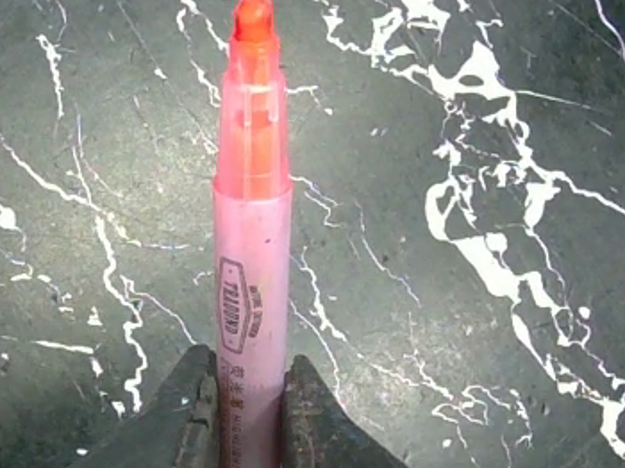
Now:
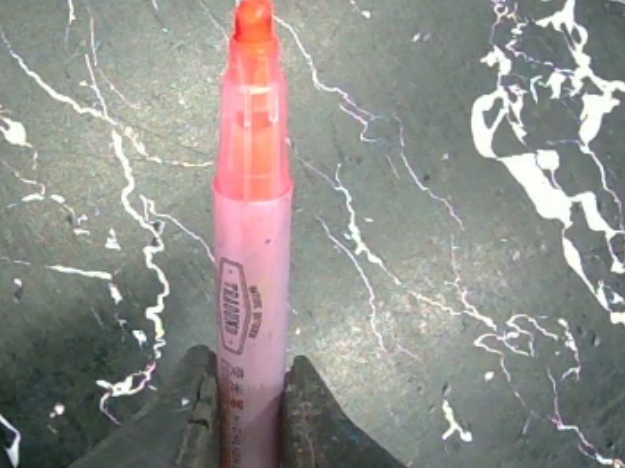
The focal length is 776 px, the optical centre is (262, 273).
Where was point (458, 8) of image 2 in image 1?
[411, 106]
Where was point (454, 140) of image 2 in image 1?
[410, 224]
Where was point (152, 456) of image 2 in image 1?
on the gripper
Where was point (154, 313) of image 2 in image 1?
[133, 385]
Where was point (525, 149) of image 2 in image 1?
[476, 232]
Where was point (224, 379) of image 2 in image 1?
on the gripper
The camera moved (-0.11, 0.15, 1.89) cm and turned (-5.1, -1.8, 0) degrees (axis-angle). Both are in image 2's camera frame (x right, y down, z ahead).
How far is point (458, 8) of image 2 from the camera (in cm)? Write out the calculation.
Same point in image 1: (411, 106)
Lens distortion: small
With the camera's turn undone = (411, 106) rotated by (5.1, 1.8, 0) degrees = (440, 31)
Disparity in y = 31 - 8 = 23 px
Pixels from centre = 31 - 273 = -242 px
Depth = (focal length · move down - pixels from centre · move ahead) / disparity = (776 · 0.15 - (-242) · 1.89) / 23 = (116.4 - (-457.38)) / 23 = 573.78 / 23 = 24.9 cm
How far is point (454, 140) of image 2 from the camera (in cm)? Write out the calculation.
Same point in image 1: (410, 224)
Lens distortion: small
With the camera's turn undone = (410, 224) rotated by (5.1, 1.8, 0) degrees = (437, 154)
Disparity in x = 437 - 454 = -17 px
Pixels from centre = 437 - 262 = 175 px
Depth = (focal length · move right - pixels from centre · move ahead) / disparity = (776 · (-0.11) - 175 · 1.89) / (-17) = (-85.36 - 330.75) / (-17) = -416.11 / (-17) = 24.5 cm
